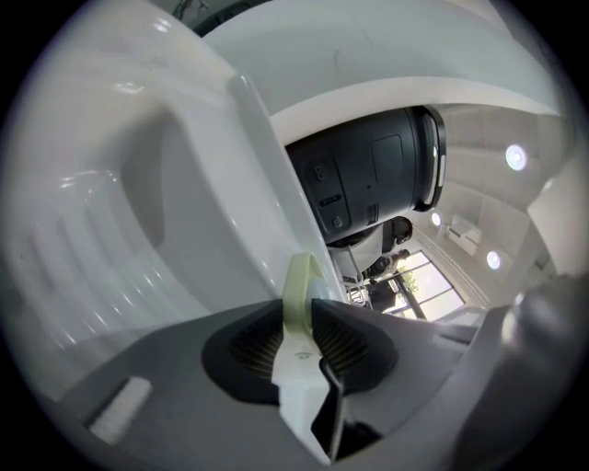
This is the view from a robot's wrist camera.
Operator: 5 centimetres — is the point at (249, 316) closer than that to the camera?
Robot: Nope.
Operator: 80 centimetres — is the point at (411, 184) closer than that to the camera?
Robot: Yep.
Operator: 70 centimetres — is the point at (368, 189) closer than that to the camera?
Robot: Yep.
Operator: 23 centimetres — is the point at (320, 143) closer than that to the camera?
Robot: Nope.
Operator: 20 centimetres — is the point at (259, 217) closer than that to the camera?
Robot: Yep.
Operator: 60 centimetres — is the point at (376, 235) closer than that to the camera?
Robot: Nope.
